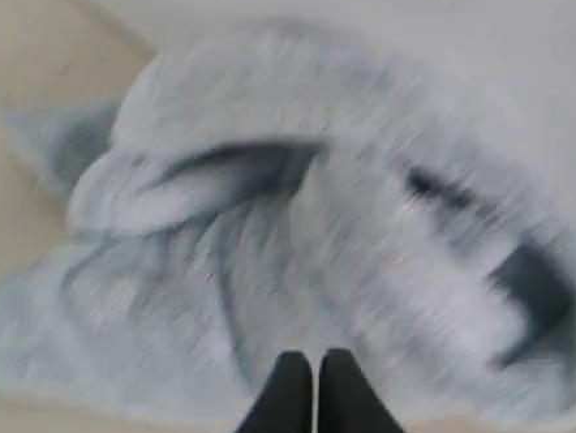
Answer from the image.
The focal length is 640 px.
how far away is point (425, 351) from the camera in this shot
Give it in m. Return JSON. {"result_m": 0.193}
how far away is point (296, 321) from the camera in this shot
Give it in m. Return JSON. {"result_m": 0.236}
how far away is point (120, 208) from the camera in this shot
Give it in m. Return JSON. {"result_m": 0.318}
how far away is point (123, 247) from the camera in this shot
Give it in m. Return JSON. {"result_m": 0.328}
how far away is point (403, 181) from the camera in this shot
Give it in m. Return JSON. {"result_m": 0.205}
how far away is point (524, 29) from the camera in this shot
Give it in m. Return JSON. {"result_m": 0.191}
